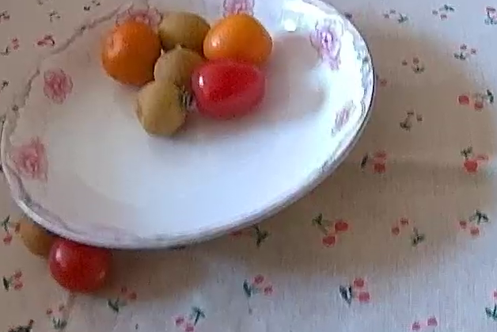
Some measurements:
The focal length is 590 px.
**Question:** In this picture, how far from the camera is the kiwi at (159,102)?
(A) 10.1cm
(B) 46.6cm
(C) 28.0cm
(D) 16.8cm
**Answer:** (C) 28.0cm

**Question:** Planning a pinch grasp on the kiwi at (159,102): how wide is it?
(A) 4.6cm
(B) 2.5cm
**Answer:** (B) 2.5cm

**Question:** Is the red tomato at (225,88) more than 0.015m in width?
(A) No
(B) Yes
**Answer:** (B) Yes

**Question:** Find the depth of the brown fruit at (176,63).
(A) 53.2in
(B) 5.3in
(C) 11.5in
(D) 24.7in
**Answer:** (C) 11.5in

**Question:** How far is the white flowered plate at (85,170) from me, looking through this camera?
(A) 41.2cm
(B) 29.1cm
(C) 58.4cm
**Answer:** (B) 29.1cm

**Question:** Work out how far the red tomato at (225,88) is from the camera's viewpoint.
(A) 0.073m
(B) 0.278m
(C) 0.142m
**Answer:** (B) 0.278m

